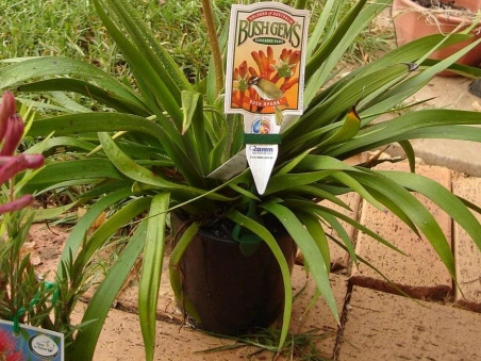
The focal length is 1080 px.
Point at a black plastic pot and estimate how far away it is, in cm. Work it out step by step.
Pixel: (232, 283)
Edge pixels: (180, 273), (283, 293)
Apparent span = √((283 - 180)² + (293 - 273)²) = 105 px
Real span ≈ 13.2 cm
Depth = focal length × real span / apparent span = 1080 × 13.2 / 105 = 135.8 cm
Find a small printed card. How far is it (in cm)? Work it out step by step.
Pixel: (265, 77)
Edge pixels: (259, 192), (269, 2)
Apparent span = √((269 - 259)² + (192 - 2)²) = 190 px
Real span ≈ 20.9 cm
Depth = focal length × real span / apparent span = 1080 × 20.9 / 190 = 118.8 cm
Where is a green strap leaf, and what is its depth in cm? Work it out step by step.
Pixel: (279, 260)
Edge pixels: (238, 211), (283, 344)
Apparent span = √((283 - 238)² + (344 - 211)²) = 140 px
Real span ≈ 16.0 cm
Depth = focal length × real span / apparent span = 1080 × 16.0 / 140 = 123.4 cm
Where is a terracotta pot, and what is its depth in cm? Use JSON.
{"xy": [450, 22], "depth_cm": 204.4}
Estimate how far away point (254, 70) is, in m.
1.193
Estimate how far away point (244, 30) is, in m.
1.176
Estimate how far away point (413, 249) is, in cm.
159.4
